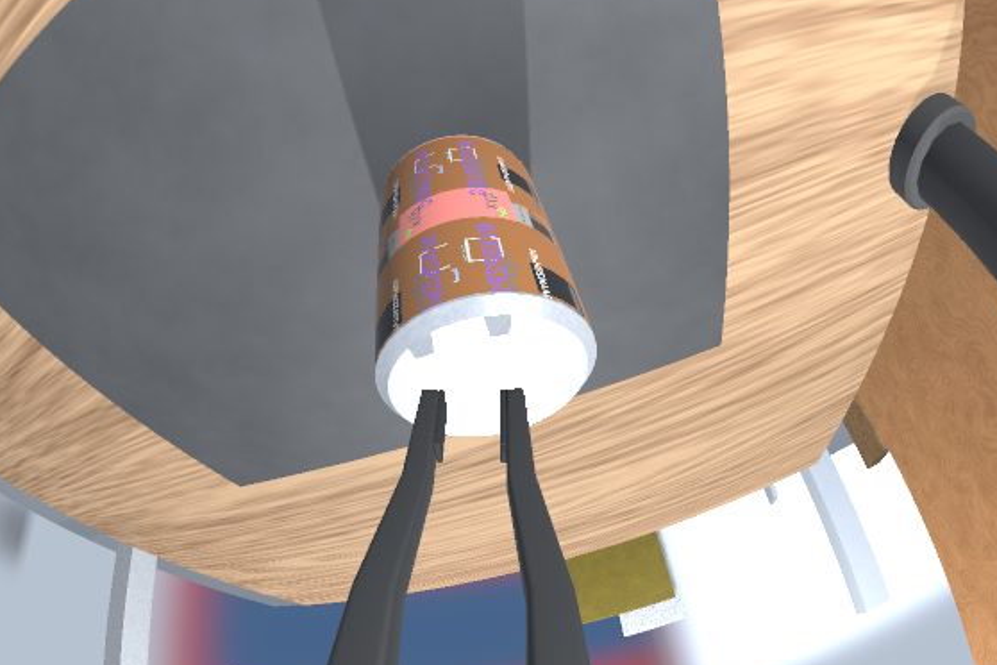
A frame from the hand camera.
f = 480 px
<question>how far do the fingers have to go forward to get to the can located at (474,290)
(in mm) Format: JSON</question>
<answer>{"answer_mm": 15}</answer>
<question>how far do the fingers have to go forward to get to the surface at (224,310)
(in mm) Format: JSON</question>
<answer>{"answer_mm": 106}</answer>
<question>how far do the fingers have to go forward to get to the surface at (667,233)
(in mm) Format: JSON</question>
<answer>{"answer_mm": 145}</answer>
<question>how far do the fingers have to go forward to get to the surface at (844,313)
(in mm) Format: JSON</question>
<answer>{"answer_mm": 196}</answer>
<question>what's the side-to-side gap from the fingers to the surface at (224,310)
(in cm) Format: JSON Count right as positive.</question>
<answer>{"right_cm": -15.3}</answer>
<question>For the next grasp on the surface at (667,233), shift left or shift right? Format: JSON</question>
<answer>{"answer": "right"}</answer>
